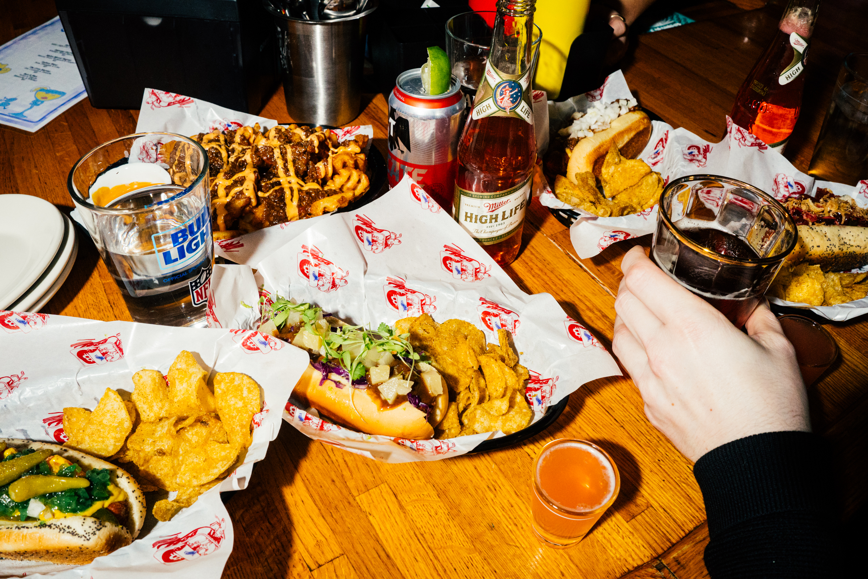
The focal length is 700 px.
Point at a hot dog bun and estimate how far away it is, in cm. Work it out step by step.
Pixel: (362, 408)
Opposite edges: (296, 385), (433, 434)
Apparent span = sqrt((433 - 296)^2 + (434 - 385)^2) = 145 px
Actual span ≈ 9.5 cm
Distance from the camera = focal length * actual span / apparent span = 700 * 9.5 / 145 = 45.9 cm
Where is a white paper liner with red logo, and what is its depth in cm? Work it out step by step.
Pixel: (419, 281)
Opposite edges: (218, 267), (617, 371)
Apparent span = sqrt((617 - 218)^2 + (371 - 267)^2) = 412 px
Actual span ≈ 31.6 cm
Distance from the camera = focal length * actual span / apparent span = 700 * 31.6 / 412 = 53.7 cm
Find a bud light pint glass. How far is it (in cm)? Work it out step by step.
Pixel: (151, 221)
Opposite edges: (125, 136), (181, 324)
Apparent span = sqrt((181 - 125)^2 + (324 - 136)^2) = 196 px
Actual span ≈ 13.7 cm
Distance from the camera = focal length * actual span / apparent span = 700 * 13.7 / 196 = 48.9 cm
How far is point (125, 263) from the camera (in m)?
0.466
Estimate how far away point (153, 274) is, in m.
0.475
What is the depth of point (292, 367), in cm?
44.9
